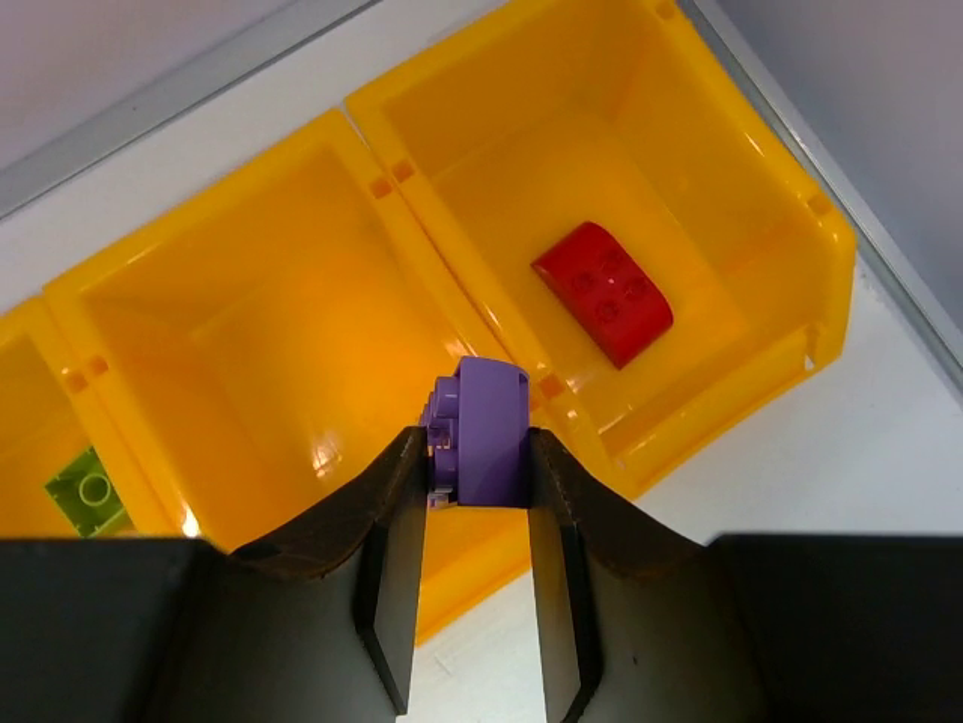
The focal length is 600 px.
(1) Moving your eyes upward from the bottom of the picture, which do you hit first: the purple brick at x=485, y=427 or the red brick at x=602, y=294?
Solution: the purple brick
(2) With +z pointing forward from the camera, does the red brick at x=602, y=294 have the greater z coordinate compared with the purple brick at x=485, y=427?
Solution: yes
